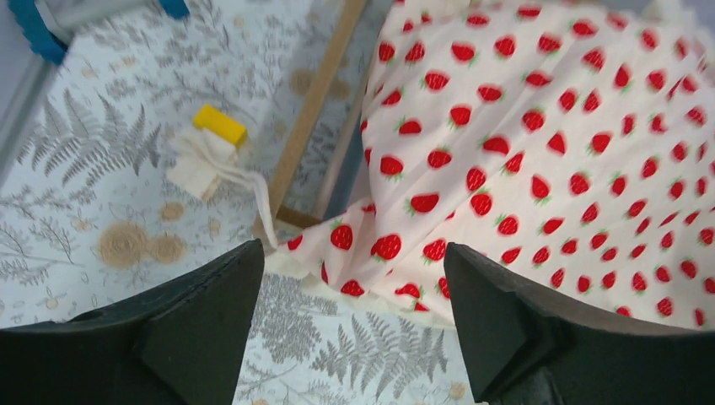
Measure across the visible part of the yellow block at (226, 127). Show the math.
Physical span ≈ 5.4 cm
Opposite edges: (197, 113), (245, 137)
Span in the image = sqrt((245 - 197)^2 + (137 - 113)^2) = 54 px
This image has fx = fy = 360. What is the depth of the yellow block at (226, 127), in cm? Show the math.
Depth = focal length * physical span / span in the image = 360 * 5.4 / 54 = 36.0 cm
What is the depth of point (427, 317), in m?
0.282
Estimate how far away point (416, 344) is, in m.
0.412
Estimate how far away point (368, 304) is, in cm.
40.7
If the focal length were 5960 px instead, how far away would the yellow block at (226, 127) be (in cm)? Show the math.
Depth = focal length * physical span / span in the image = 5960 * 5.4 / 54 = 596.0 cm
